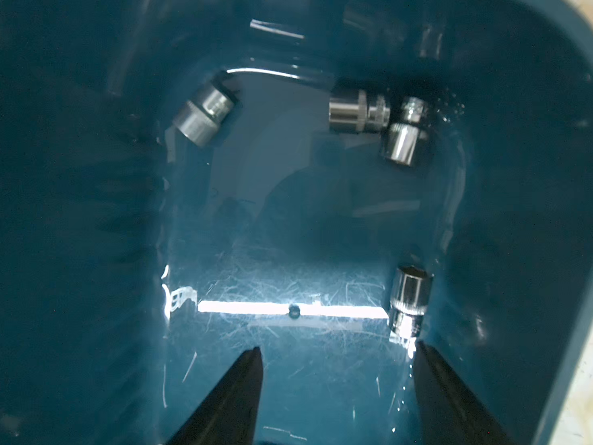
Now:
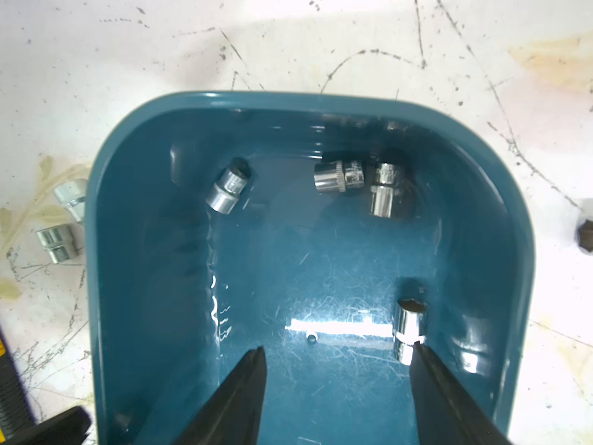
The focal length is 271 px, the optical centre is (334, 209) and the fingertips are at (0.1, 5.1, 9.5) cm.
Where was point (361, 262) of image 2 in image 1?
[362, 220]
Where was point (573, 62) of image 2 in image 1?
out of view
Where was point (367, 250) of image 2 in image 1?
[368, 205]
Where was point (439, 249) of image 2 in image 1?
[458, 206]
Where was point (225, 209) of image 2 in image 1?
[200, 137]
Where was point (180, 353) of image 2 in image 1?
[110, 330]
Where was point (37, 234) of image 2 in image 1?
out of view
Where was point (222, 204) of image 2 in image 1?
[197, 130]
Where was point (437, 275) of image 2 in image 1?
[448, 236]
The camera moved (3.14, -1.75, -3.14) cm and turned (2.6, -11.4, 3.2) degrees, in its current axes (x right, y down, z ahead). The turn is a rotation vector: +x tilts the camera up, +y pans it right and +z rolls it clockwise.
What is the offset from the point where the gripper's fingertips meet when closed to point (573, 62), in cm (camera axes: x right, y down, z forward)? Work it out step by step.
In image 1: out of view, so can't triangulate
Depth ≈ 13.1 cm
Right of the camera ≈ 11.6 cm
Down from the camera ≈ -6.6 cm
Offset = (right, down, depth) - fingertips = (11.6, -6.6, 13.1) - (0.1, 5.1, 9.5) = (11.5, -11.7, 3.6) cm
Would closing now pinch that exact spot? no
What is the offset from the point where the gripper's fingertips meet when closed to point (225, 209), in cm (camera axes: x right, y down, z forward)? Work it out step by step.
In image 1: (200, 137)
Lens distortion: small, but non-square pixels can throw off triangulation
Depth ≈ 15.7 cm
Right of the camera = (x - centre x) × depth / focal length = (225 - 334) × 15.7 / 271 = -6.3 cm
Down from the camera = (y - centre y) × depth / focal length = (209 - 209) × 15.7 / 271 = 0.0 cm
Offset = (right, down, depth) - fingertips = (-6.3, 0.0, 15.7) - (0.1, 5.1, 9.5) = (-6.4, -5.1, 6.2) cm
Would closing now pinch that exact spot? no
